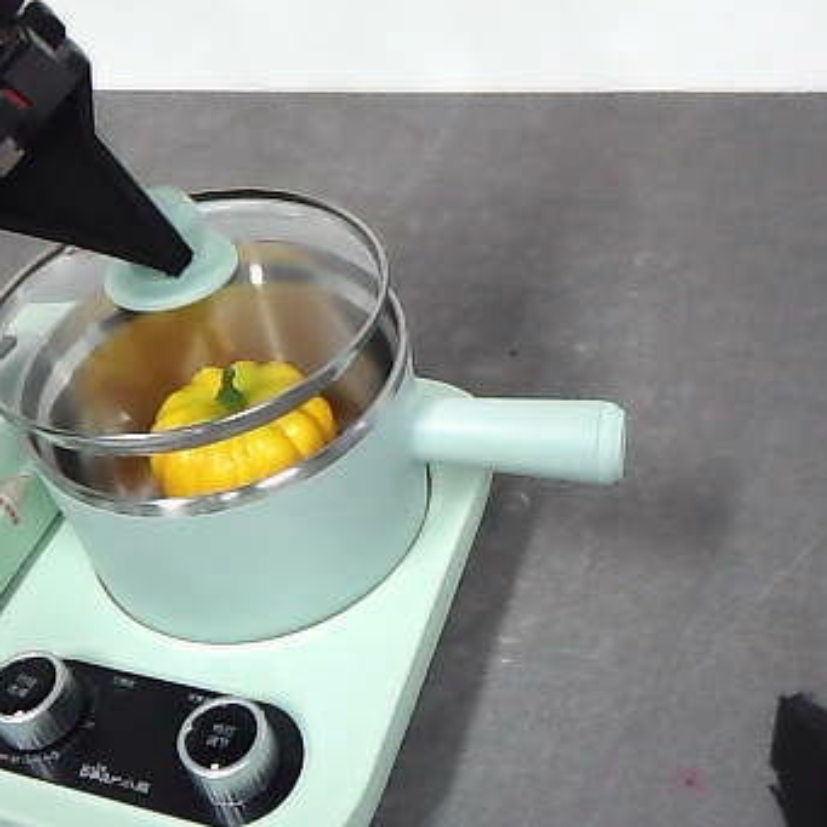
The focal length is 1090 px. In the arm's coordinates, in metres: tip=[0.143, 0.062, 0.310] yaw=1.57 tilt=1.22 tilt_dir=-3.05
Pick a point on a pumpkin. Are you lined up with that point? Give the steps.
Pumpkin: at (243, 445)
Where the gripper would land if it went straight down: below the picture
Gap right in the picture ≈ -0.079 m
Gap up in the picture ≈ 0.226 m
Picture right, in the arm's axes = (cos(yaw), sin(yaw)) = (cos(1.57), sin(1.57)) = (0.001, 1.000)
Picture up, in the arm's axes = (-sin(yaw), cos(yaw)) = (-1.000, 0.001)
Move = gap right * picture right + gap up * picture up = -0.079 * (0.001, 1.000) + 0.226 * (-1.000, 0.001) = (-0.226, -0.079) m
Target = tip + move = (0.143, 0.062) + (-0.226, -0.079) = (-0.083, -0.017) m
Distance to move = sqrt((-0.226)^2 + (-0.079)^2) = 0.239 m
Lined up (within 0.02 m)? 0.239 >= 0.02, so no
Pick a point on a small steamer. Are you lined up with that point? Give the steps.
Small steamer: at (251, 539)
Where the gripper would land if it went straight down: below the picture
Gap right in the picture ≈ -0.084 m
Gap up in the picture ≈ 0.208 m
Picture right, in the arm's axes = (cos(yaw), sin(yaw)) = (cos(1.57), sin(1.57)) = (0.001, 1.000)
Picture up, in the arm's axes = (-sin(yaw), cos(yaw)) = (-1.000, 0.001)
Move = gap right * picture right + gap up * picture up = -0.084 * (0.001, 1.000) + 0.208 * (-1.000, 0.001) = (-0.208, -0.084) m
Target = tip + move = (0.143, 0.062) + (-0.208, -0.084) = (-0.065, -0.022) m
Distance to move = sqrt((-0.208)^2 + (-0.084)^2) = 0.224 m
Lined up (within 0.02 m)? 0.224 >= 0.02, so no
